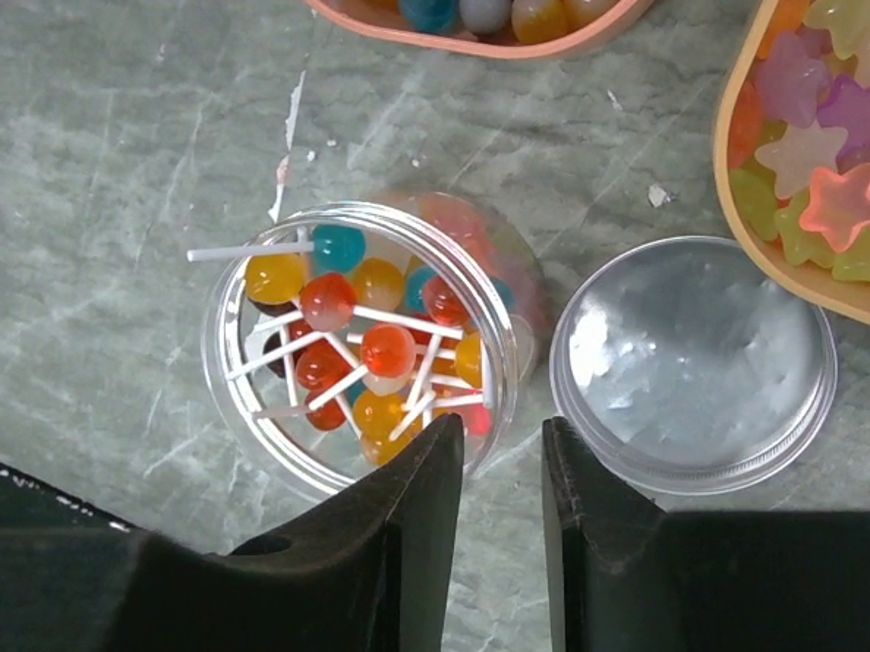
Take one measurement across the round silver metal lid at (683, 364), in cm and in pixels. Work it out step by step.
True size ≈ 8.9 cm
Endpoints: (581, 285), (799, 454)
Apparent size = √((799 - 581)² + (454 - 285)²) = 276 px
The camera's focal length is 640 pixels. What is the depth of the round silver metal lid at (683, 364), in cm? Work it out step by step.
Distance from the camera = focal length × true size / apparent size = 640 × 8.9 / 276 = 20.6 cm
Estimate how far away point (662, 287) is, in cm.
19.7
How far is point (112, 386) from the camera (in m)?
0.262
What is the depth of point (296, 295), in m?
0.163
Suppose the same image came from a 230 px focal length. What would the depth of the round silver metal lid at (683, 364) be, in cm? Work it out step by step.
Distance from the camera = focal length × true size / apparent size = 230 × 8.9 / 276 = 7.4 cm
